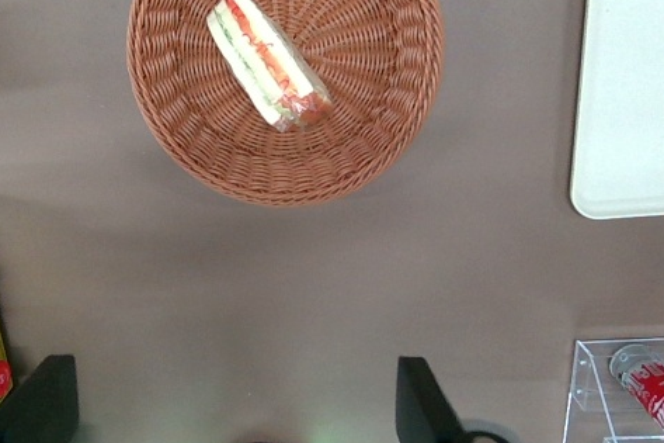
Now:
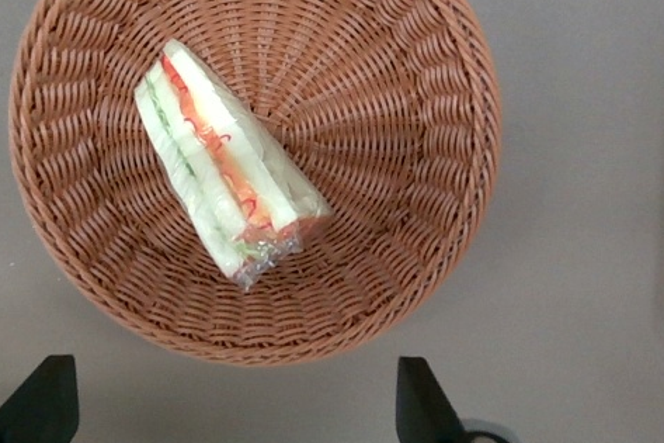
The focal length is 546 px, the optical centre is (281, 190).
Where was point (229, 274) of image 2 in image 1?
[272, 125]
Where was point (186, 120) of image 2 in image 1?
[243, 35]
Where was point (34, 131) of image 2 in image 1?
[142, 42]
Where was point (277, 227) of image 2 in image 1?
[301, 95]
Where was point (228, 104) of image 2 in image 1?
[271, 25]
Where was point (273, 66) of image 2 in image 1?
[298, 4]
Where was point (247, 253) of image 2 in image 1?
[283, 111]
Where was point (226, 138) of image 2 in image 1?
[270, 45]
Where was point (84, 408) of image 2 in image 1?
[156, 247]
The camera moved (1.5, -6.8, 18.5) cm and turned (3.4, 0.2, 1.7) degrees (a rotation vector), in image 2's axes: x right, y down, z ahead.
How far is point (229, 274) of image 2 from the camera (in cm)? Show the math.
Match in image 1: (272, 125)
Lens distortion: small
Corrected for the turn = (272, 125) rotated by (-3.4, -0.2, -1.7) degrees = (269, 158)
Shift in y = 158 − 274 = -116 px
Pixels from centre = 158 − 190 = -32 px
Depth = (focal length × move down − pixels from centre × move ahead) ÷ shift = (546 × (-6.8) − (-32) × 18.5) ÷ (-116) = (-3712.8 − (-592)) ÷ (-116) = -3120.8 ÷ (-116) = 26.9 cm
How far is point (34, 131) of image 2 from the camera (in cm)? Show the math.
Match in image 1: (142, 42)
Lens distortion: small
Corrected for the turn = (142, 42) rotated by (-3.4, -0.2, -1.7) degrees = (138, 80)
Shift in x = 138 − 34 = 104 px
Pixels from centre = 138 − 281 = -143 px
Depth = (focal length × move right − pixels from centre × move ahead) ÷ shift = (546 × 1.5 − (-143) × 18.5) ÷ 104 = (819 − (-2645.5)) ÷ 104 = 3464.5 ÷ 104 = 33.3 cm
